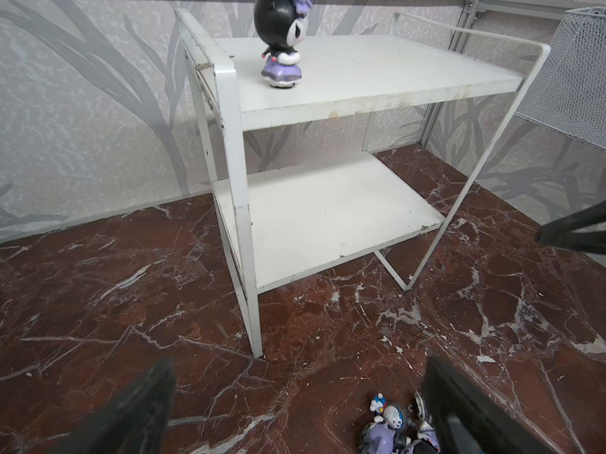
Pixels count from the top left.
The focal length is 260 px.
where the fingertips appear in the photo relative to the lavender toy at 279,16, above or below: below
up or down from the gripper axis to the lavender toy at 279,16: up
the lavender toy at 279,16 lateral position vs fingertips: left: 10mm
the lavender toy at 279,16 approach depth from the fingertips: 123mm
